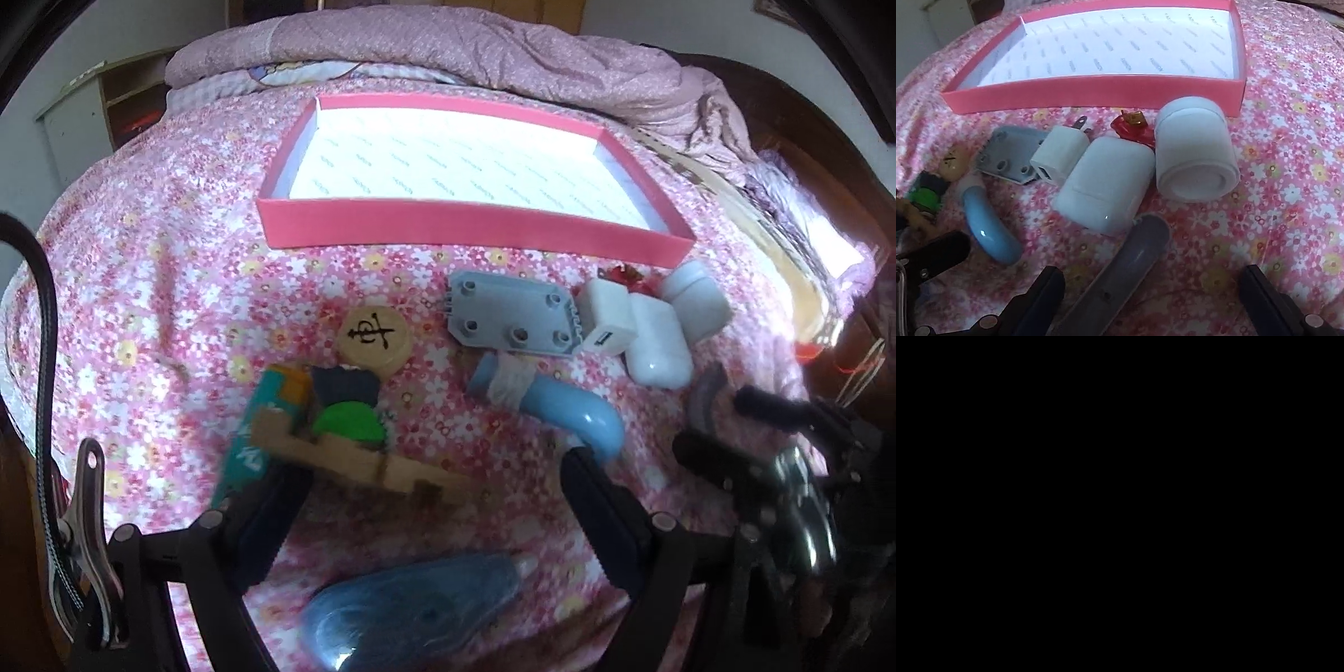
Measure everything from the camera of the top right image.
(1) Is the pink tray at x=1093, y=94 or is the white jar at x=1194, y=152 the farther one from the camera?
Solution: The pink tray.
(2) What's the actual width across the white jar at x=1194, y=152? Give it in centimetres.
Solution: 3.9 centimetres.
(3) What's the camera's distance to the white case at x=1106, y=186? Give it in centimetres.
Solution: 13.2 centimetres.
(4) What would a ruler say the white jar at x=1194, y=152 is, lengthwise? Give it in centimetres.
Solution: 5.6 centimetres.
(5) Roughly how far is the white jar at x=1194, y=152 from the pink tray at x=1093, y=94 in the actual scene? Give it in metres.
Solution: 0.096 metres.
